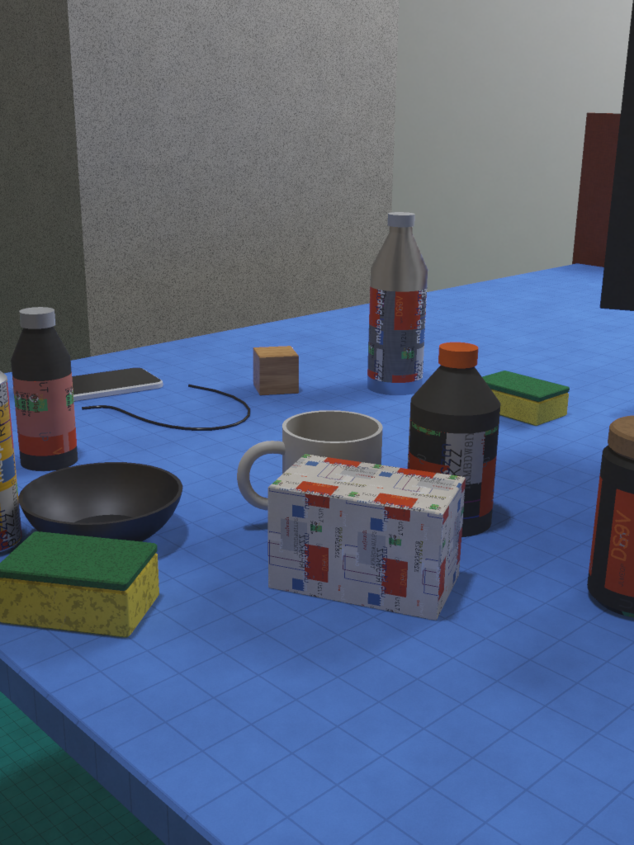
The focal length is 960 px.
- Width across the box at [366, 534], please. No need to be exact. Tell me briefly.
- The physical width of the box at [366, 534] comes out to 13 cm.
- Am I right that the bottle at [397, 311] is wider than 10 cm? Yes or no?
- No
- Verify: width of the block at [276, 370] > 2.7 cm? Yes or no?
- Yes
